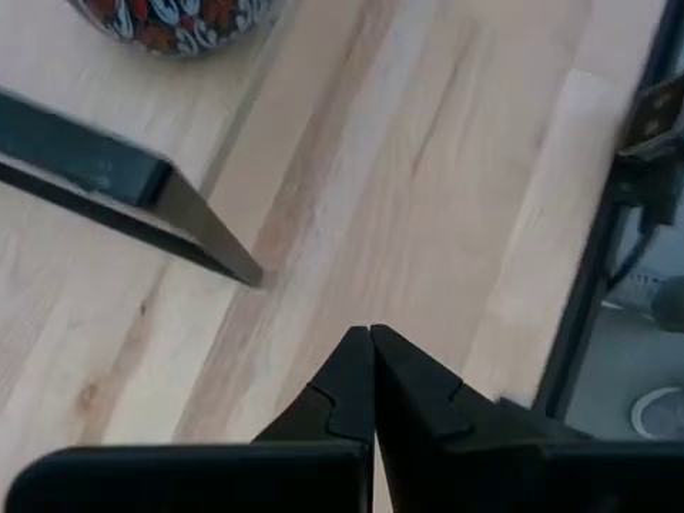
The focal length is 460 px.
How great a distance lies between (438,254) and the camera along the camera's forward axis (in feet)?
0.933

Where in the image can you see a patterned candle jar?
[183,19]

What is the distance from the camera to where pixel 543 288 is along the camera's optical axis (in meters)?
0.286

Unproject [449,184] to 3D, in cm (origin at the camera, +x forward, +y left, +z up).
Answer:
(29.1, -6.6, 4.5)

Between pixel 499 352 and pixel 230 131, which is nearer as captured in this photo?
pixel 230 131

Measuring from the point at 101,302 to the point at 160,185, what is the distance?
204 mm

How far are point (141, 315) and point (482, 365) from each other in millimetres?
204

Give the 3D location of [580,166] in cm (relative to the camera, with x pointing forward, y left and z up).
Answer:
(29.9, -15.1, 5.7)

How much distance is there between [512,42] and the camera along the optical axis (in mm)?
307

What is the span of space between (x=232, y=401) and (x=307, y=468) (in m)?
0.246

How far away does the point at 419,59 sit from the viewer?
30.0cm

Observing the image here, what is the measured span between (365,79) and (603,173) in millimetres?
163

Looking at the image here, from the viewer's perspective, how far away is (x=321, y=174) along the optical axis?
0.286 meters

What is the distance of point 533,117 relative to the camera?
0.987ft

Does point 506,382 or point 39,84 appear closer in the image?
point 39,84

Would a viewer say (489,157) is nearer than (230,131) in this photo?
No

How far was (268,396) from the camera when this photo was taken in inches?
10.46

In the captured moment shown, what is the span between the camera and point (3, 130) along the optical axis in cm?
9.4
